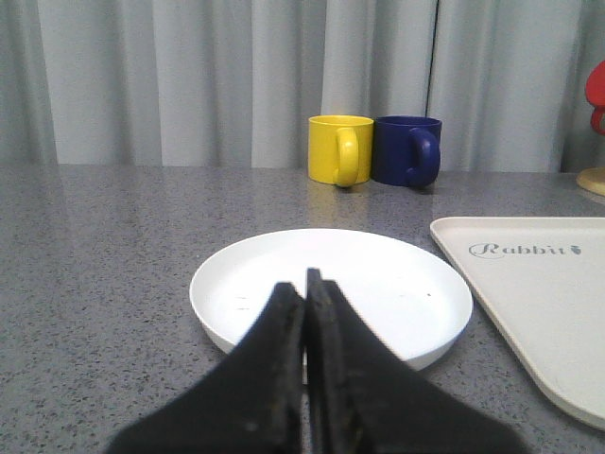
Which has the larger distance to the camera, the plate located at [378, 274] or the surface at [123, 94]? The surface at [123, 94] is further.
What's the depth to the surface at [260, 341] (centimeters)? 8.8 cm from the camera.
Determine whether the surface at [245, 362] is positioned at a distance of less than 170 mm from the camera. yes
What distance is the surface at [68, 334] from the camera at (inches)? About 11.3 in.
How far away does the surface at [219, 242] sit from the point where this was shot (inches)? It's about 16.8 in away.
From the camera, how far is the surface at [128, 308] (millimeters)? 316 mm from the camera.
